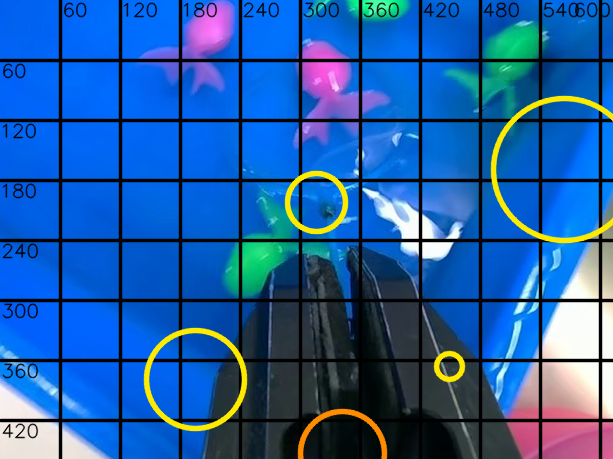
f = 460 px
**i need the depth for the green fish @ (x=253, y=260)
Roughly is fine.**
The camera is separated from the green fish @ (x=253, y=260) by 15 centimetres.

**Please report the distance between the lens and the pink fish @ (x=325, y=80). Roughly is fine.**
The z-distance from the camera to the pink fish @ (x=325, y=80) is 17 centimetres.

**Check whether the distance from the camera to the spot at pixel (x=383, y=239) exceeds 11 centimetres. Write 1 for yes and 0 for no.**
1

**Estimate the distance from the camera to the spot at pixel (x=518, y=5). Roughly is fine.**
Seen from the camera, the spot at pixel (x=518, y=5) lies at a depth of 17 centimetres.

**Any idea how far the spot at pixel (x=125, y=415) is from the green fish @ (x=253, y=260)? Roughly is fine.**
The distance from the spot at pixel (x=125, y=415) to the green fish @ (x=253, y=260) is 7 centimetres.

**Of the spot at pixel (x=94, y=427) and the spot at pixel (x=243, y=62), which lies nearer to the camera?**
Looking at the spot at pixel (x=94, y=427) and the spot at pixel (x=243, y=62), what sits nearer the lens is the spot at pixel (x=94, y=427).

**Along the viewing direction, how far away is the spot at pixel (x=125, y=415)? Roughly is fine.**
In camera coordinates, the spot at pixel (x=125, y=415) has a depth of 9 centimetres.

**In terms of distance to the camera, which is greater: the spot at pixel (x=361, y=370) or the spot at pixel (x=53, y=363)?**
Between the spot at pixel (x=361, y=370) and the spot at pixel (x=53, y=363), the one lying at greater depth is the spot at pixel (x=53, y=363).

